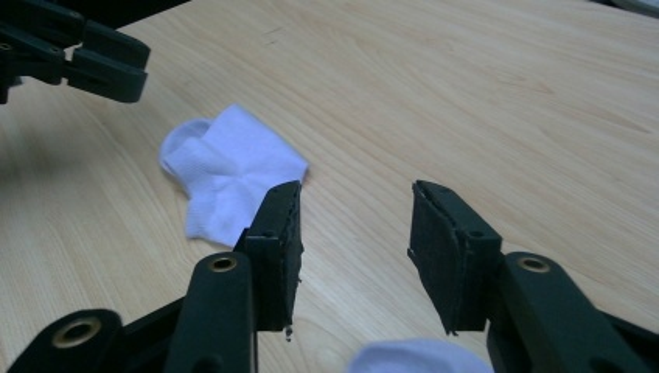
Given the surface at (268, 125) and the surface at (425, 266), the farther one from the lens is the surface at (268, 125).
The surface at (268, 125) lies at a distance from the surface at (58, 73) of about one hundred thirty-seven millimetres.
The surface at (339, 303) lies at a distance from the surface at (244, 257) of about one hundred twenty-four millimetres.
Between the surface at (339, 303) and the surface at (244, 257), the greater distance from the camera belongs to the surface at (339, 303).
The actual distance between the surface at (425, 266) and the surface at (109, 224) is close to two hundred eighteen millimetres.
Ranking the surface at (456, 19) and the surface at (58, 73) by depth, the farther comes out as the surface at (456, 19).
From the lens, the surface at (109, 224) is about two hundred twenty-four millimetres away.
